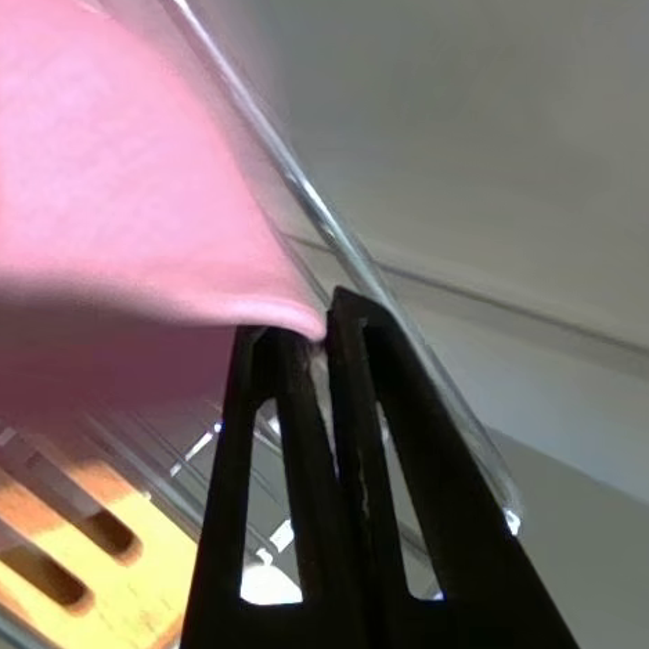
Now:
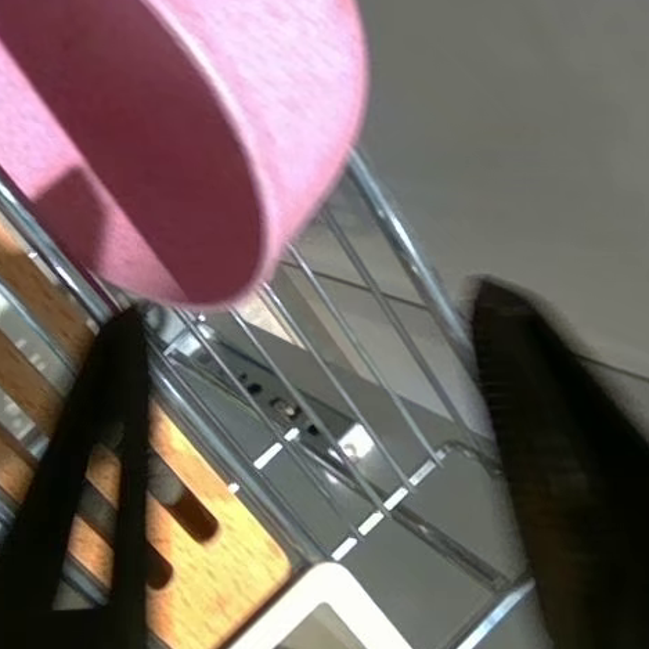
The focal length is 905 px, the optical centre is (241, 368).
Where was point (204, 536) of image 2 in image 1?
[121, 552]
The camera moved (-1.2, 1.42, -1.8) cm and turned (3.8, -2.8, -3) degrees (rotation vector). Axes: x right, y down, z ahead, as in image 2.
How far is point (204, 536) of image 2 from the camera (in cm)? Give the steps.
In image 1: (121, 552)
Lens distortion: small
With the camera's turn undone = (121, 552) rotated by (-3.8, 2.8, 3) degrees = (153, 609)
Parallax in y = 609 − 536 = 73 px
Pixels from centre = 609 − 368 = 241 px
Depth = (focal length × move down − pixels from centre × move ahead) ÷ parallax = (905 × 1.42 − 241 × (-1.8)) ÷ 73 = (1285.1 − (-433.8)) ÷ 73 = 1718.9 ÷ 73 = 23.5 cm
